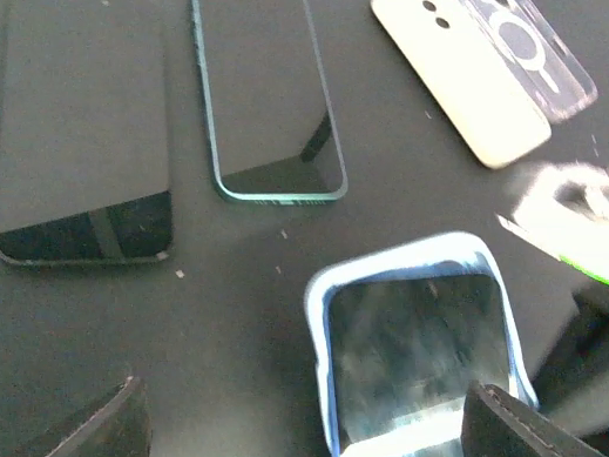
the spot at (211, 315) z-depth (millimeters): 202
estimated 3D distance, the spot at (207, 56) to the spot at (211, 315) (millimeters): 139
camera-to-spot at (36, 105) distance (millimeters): 204
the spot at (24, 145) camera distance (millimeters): 195
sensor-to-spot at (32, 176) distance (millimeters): 191
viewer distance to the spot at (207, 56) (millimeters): 250
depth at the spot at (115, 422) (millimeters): 77
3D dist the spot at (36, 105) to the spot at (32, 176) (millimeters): 36
